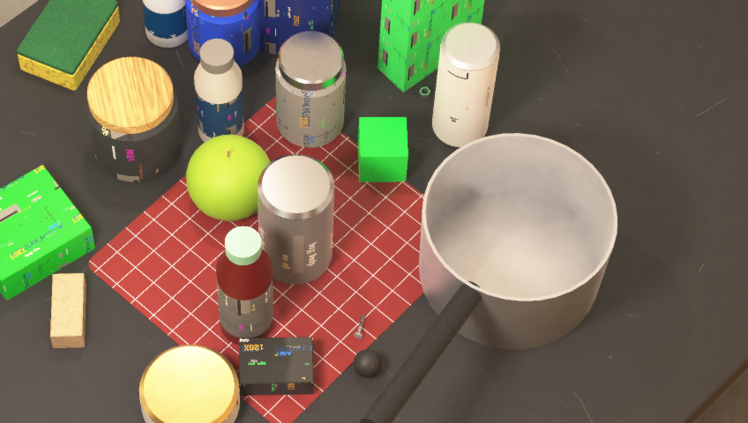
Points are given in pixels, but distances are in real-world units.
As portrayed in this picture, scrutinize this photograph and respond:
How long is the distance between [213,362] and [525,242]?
31.3 cm

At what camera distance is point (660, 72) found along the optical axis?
1.86m

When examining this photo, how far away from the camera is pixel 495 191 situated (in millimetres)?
1773

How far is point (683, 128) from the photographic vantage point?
5.990ft

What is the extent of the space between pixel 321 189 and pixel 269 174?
1.85 inches

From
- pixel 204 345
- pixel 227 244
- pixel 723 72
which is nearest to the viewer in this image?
pixel 227 244

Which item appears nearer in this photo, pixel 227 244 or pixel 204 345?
pixel 227 244

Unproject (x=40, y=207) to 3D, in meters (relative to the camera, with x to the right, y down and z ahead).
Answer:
(-0.299, -0.004, 1.709)

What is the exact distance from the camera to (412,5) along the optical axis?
1718 millimetres

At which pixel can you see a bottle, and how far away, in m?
(244,286), 1.599 m

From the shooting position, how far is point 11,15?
106.67 inches

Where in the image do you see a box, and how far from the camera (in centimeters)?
(38, 232), 169.6 centimeters

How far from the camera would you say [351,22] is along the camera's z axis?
1876 mm

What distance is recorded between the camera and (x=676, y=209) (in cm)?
177.9

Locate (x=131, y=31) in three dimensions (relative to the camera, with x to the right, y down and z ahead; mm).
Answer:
(-236, -176, 1861)

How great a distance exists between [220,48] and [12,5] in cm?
109.4

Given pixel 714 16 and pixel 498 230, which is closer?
pixel 498 230

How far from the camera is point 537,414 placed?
5.461ft

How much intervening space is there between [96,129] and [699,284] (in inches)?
22.18
